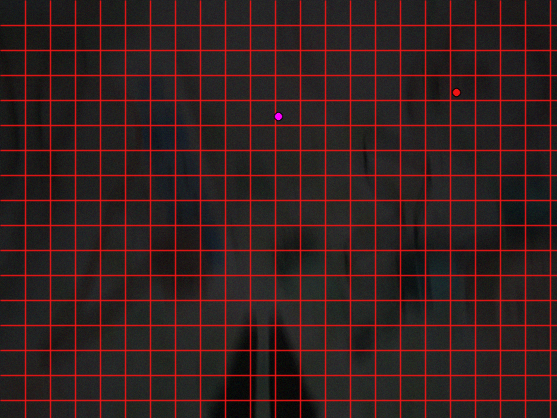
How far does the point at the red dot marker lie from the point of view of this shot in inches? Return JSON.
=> {"result_in": 8.9}
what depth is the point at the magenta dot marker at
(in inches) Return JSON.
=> {"result_in": 8.8}
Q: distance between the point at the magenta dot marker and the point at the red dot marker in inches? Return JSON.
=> {"result_in": 6.6}
